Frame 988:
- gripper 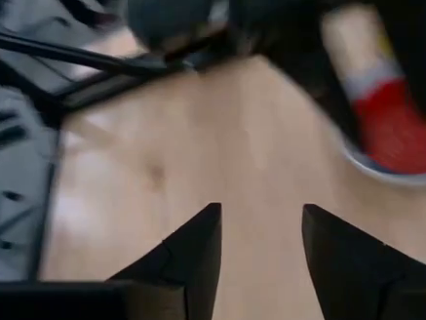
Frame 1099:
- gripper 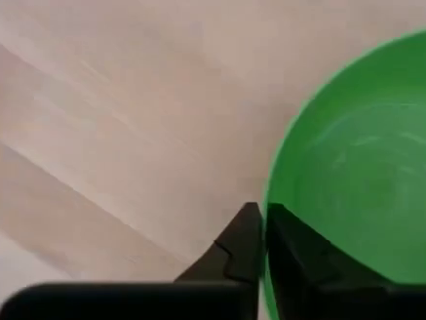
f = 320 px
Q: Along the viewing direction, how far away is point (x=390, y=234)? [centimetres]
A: 13.5 centimeters
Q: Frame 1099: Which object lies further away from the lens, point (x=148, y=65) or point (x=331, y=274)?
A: point (x=148, y=65)
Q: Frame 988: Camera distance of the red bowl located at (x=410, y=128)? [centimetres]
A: 35.1 centimeters
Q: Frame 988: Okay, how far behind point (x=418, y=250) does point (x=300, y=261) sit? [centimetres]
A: 4.7 centimeters
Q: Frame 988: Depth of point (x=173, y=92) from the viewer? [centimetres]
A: 56.9 centimeters
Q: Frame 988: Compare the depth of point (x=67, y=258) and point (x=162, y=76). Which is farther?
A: point (x=162, y=76)
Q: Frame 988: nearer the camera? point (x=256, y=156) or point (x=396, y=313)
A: point (x=396, y=313)
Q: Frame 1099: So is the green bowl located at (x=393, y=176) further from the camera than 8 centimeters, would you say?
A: yep
